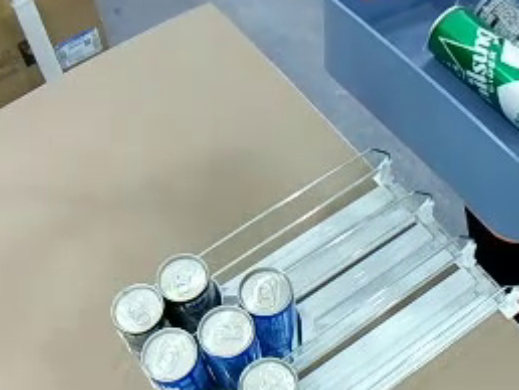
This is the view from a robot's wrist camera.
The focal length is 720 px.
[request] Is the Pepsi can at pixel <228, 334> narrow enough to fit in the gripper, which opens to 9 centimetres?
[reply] Yes.
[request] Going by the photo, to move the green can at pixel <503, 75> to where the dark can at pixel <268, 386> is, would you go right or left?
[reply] Left.
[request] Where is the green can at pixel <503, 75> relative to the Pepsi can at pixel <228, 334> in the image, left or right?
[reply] Right.
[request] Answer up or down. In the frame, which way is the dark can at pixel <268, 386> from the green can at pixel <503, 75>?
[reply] Down.
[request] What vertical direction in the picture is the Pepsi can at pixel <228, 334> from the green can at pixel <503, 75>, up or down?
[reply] Down.
